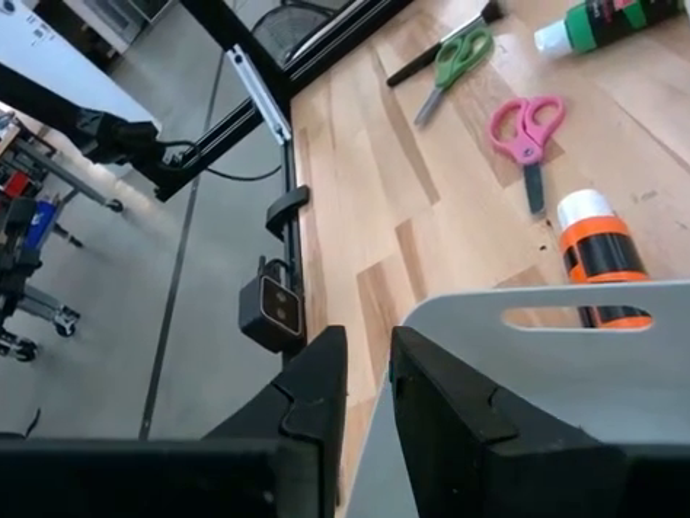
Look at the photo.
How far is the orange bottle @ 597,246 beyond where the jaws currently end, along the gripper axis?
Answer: 12.9 cm or so.
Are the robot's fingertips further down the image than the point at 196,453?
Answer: No.
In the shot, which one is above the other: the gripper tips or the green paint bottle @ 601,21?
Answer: In the shot, the green paint bottle @ 601,21 is above the gripper tips.
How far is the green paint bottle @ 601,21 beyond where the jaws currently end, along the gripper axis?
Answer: 27.9 cm or so.
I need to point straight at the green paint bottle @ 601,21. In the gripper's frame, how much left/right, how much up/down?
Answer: It's 18.6 cm right and 10.1 cm up.
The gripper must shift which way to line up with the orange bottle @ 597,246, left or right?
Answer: For the orange bottle @ 597,246, it's right.
